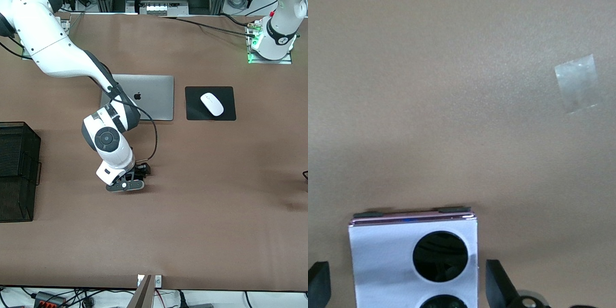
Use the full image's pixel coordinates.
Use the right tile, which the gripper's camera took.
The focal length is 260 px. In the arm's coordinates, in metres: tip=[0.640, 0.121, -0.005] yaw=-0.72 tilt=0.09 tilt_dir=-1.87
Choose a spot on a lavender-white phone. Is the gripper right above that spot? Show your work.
Lavender-white phone: at (413, 272)
Spot straight below the gripper: (409, 265)
Offset right in the image ≈ 0.002 m
Offset up in the image ≈ 0.002 m
Image right, in the arm's axes = (cos(yaw), sin(yaw)) = (cos(-0.72), sin(-0.72)) = (0.752, -0.659)
Image up, in the arm's axes = (-sin(yaw), cos(yaw)) = (0.659, 0.752)
Move = offset right × image right + offset up × image up = 0.002 × (0.752, -0.659) + 0.002 × (0.659, 0.752) = (0.003, 0.000) m
New position = tip + move = (0.640, 0.121) + (0.003, 0.000) = (0.643, 0.121) m
Distance to move = √(0.003² + 0.000²) = 0.003 m
Lined up (within 0.02 m)? 0.003 < 0.02, so yes
